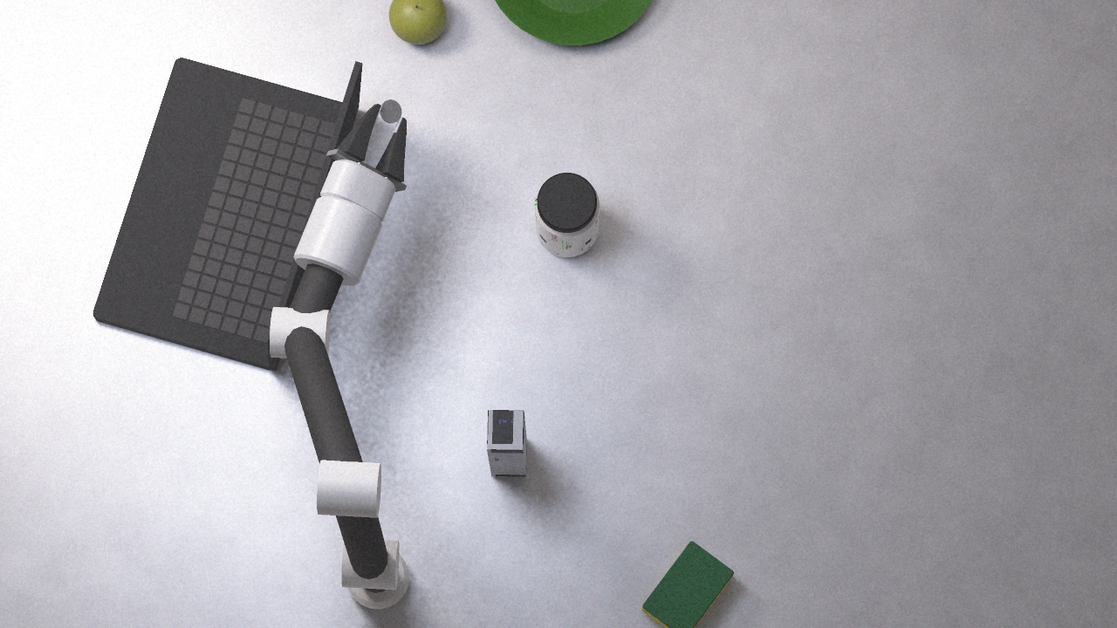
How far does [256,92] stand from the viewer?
354.1 centimetres

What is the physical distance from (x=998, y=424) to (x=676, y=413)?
35.8 centimetres

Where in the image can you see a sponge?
(688, 589)

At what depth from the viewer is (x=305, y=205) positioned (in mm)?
3513

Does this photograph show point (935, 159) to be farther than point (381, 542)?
Yes

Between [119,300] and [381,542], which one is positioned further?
[119,300]

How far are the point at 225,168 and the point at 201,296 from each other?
0.150m

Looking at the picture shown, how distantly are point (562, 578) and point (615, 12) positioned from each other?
649 mm

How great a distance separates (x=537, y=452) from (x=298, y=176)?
0.414 meters

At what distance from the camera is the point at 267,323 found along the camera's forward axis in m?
3.485

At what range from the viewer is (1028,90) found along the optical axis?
3.548 m

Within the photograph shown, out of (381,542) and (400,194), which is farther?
(400,194)

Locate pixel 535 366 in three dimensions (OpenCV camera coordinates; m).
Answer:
(-0.026, 0.059, 3.487)

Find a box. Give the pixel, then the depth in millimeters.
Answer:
(507,442), 3285 millimeters

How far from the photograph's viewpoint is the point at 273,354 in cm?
318.4

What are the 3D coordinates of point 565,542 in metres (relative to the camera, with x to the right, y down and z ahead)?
(0.007, 0.253, 3.447)

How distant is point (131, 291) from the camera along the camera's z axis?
3.495m

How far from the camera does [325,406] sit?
305.7cm

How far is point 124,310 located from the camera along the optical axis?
3490mm
